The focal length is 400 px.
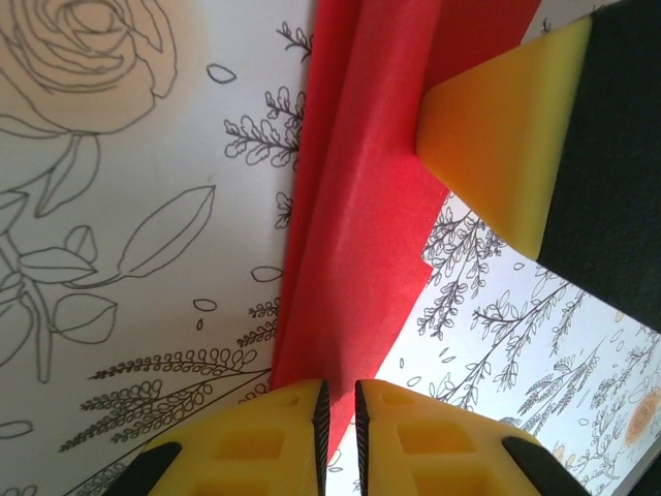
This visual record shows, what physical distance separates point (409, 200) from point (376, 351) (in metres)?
0.038

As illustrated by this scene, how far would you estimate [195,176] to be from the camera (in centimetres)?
6.8

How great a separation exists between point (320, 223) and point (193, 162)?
1.07 inches

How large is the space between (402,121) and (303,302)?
0.043 m

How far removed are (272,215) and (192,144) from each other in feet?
0.064

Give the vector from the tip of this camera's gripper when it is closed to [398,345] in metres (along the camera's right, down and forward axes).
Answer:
(0.015, -0.008, 0.014)

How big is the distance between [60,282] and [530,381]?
0.522 ft

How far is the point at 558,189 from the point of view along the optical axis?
6.1 centimetres

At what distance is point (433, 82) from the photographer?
0.284 ft

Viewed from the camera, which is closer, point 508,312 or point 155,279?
point 155,279

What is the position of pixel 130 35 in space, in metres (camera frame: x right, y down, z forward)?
(-0.029, -0.031, 0.057)

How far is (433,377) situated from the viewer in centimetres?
12.0

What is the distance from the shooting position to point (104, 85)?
5.7 centimetres

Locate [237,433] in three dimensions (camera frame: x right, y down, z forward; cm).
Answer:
(-1.7, 3.2, 6.9)

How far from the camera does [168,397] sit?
7.6 centimetres

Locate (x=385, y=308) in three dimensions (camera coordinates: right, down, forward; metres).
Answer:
(0.012, 0.014, 0.097)

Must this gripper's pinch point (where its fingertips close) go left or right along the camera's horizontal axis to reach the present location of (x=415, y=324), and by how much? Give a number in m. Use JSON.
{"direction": "right", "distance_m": 0.020}

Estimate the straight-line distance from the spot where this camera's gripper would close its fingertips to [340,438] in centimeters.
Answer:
1.8

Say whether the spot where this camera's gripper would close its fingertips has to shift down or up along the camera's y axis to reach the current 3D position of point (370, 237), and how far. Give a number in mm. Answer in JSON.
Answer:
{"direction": "up", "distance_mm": 37}

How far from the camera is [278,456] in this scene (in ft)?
0.204

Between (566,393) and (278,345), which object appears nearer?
(278,345)

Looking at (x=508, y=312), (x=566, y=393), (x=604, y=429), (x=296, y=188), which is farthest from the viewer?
(x=604, y=429)

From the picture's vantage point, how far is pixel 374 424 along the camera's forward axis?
0.069 m

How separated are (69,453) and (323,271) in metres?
0.056

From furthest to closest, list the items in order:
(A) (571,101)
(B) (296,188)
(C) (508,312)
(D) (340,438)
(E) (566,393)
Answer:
1. (E) (566,393)
2. (C) (508,312)
3. (D) (340,438)
4. (B) (296,188)
5. (A) (571,101)

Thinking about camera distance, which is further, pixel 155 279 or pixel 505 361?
pixel 505 361

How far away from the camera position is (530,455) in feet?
0.190
